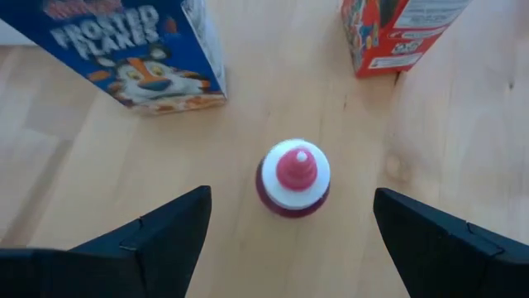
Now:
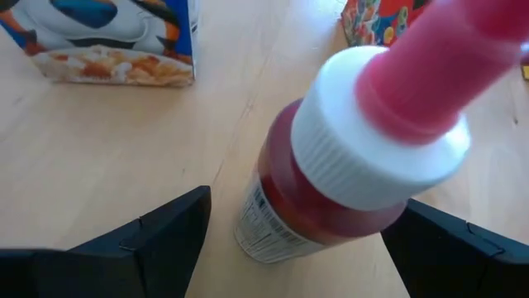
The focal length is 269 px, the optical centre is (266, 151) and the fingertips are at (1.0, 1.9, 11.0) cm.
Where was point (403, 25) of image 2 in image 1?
[376, 38]
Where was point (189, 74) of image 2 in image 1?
[222, 99]
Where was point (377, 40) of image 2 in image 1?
[363, 43]
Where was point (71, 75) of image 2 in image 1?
[151, 112]
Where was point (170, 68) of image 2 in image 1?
[209, 98]
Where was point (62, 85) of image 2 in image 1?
[147, 117]
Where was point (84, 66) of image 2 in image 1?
[158, 107]
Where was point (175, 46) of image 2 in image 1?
[209, 89]
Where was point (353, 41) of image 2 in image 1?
[349, 37]
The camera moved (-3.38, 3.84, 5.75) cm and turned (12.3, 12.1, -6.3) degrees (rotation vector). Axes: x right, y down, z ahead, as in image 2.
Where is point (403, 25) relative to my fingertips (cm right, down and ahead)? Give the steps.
Match in image 1: (376, 38)
Lens distortion: small
Without the rotation = (376, 38) rotated by (-12.3, -12.1, 6.3) degrees = (317, 114)
Shift in y = 114 − 25 = 89 px
Pixels from centre = 114 − 151 = -37 px
Depth = (focal length × move down − pixels from centre × move ahead) / shift = (269 × 3.84 − (-37) × 5.75) / 89 = (1032.96 − (-212.75)) / 89 = 1245.71 / 89 = 14.0 cm
Right of the camera ≈ 7.3 cm
Down from the camera ≈ -6.6 cm
Offset = (right, down, depth) − fingertips = (7.3, -6.6, 14.0) − (1.0, 1.9, 11.0) = (6.3, -8.5, 3.0) cm
Between the fingers? no
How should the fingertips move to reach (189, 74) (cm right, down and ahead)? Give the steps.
Match in image 1: (222, 99)
Lens distortion: small
Without the rotation = (222, 99) rotated by (-12.3, -12.1, 6.3) degrees = (165, 148)
Shift in y = 148 − 74 = 74 px
Pixels from centre = 148 − 151 = -3 px
Depth = (focal length × move down − pixels from centre × move ahead) / shift = (269 × 3.84 − (-3) × 5.75) / 74 = (1032.96 − (-17.25)) / 74 = 1050.21 / 74 = 14.2 cm
Right of the camera = (x − centre x) × depth / focal length = (189 − 266) × 14.2 / 269 = -4.1 cm
Down from the camera = (y − centre y) × depth / focal length = (74 − 151) × 14.2 / 269 = -4.1 cm
Offset = (right, down, depth) − fingertips = (-4.1, -4.1, 14.2) − (1.0, 1.9, 11.0) = (-5.1, -6.0, 3.2) cm
Between the fingers? no
